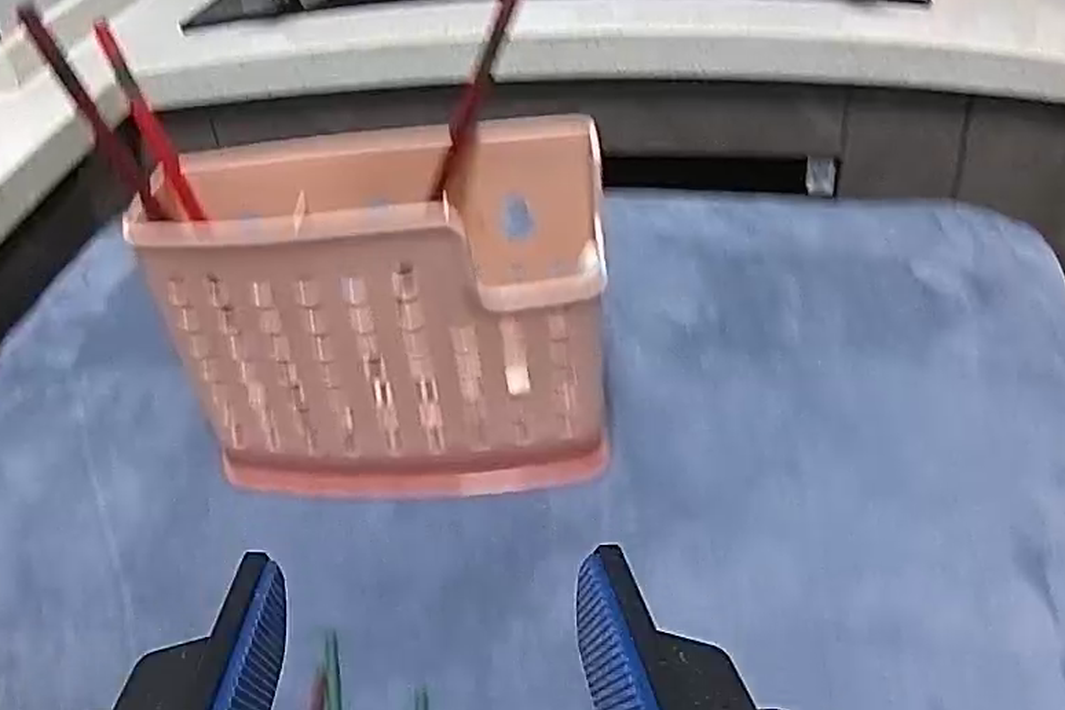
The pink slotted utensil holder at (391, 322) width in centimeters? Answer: 18.0
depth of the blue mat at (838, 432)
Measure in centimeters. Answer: 37.8
